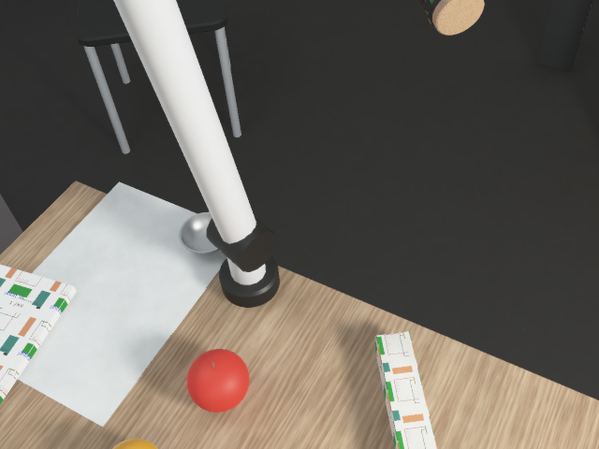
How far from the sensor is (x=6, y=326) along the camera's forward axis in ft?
3.086

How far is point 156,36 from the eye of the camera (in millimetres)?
587

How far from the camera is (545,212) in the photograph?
2016 mm

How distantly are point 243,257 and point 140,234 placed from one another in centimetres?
26.2

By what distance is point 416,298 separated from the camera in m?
1.848

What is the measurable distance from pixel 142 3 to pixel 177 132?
6.41 inches

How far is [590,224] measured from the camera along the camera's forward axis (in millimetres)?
1979

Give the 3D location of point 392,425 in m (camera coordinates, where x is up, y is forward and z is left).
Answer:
(-0.244, 0.808, -0.113)

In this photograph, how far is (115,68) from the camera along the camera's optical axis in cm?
258.2

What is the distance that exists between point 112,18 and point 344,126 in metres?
0.823

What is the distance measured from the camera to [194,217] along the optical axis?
3.392ft

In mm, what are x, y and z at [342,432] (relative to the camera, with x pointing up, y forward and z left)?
(-260, 831, -53)

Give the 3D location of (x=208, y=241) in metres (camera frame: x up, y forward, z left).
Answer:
(-0.027, 1.029, 0.140)

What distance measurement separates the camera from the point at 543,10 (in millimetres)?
2682

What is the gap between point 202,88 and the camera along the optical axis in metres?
0.661
